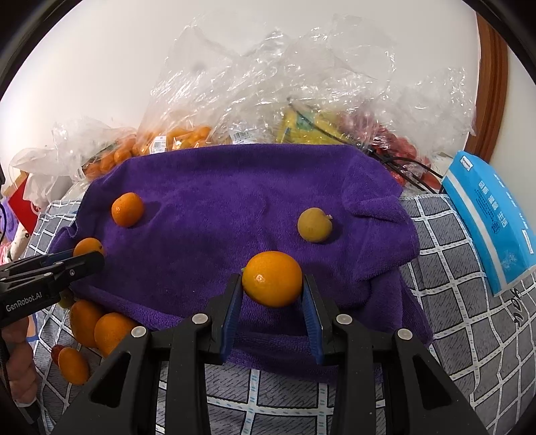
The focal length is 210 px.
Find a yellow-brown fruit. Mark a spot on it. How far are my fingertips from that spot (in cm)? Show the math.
Where the fingertips would meet: pixel (273, 284), depth ≈ 12.9 cm
Yellow-brown fruit: pixel (314, 229), depth ≈ 15.4 cm
Forward = object depth - fingertip depth = 15.4 - 12.9 = 2.5 cm
Right of the fingertips ≈ 3.1 cm
Down from the fingertips ≈ -3.5 cm
Distance = sqrt(forward^2 + right^2 + down^2) = sqrt(2.5^2 + 3.1^2 + (-3.5)^2) = 5.3 cm
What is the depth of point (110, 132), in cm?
26.8
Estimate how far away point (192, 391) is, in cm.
4.1
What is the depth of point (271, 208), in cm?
19.8
